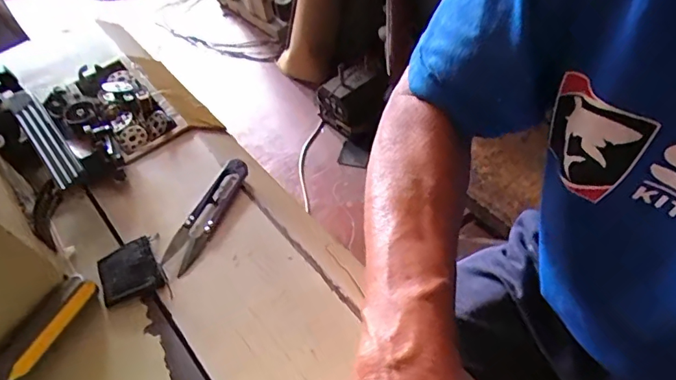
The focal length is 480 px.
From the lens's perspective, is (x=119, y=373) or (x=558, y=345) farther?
(x=558, y=345)

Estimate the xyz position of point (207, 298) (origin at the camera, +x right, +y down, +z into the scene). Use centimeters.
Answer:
(-8.7, 7.2, 31.9)

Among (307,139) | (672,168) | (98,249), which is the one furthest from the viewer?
(307,139)

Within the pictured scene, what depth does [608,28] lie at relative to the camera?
251mm

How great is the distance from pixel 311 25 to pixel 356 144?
37.9 centimetres

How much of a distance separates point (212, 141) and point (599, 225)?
310 millimetres

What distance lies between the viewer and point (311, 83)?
1.609 meters

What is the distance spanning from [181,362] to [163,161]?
0.181m

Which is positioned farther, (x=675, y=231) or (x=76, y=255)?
(x=76, y=255)

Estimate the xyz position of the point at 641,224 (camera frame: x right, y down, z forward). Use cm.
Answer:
(18.3, 2.1, 28.8)

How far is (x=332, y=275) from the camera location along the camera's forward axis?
0.323m

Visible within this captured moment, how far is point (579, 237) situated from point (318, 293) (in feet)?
0.595

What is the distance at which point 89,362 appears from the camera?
0.984ft

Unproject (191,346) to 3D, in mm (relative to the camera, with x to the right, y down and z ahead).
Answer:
(-92, 98, 300)

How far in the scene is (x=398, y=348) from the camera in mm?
242

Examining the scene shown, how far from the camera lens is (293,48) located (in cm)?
157.5

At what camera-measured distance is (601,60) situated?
0.262 metres

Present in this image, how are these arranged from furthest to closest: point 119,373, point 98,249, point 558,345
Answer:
point 558,345, point 98,249, point 119,373

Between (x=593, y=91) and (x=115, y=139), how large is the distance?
1.199ft

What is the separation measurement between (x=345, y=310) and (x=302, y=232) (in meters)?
0.070

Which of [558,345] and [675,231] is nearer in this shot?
[675,231]

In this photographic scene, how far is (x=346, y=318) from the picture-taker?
0.299m

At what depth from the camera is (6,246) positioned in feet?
0.920
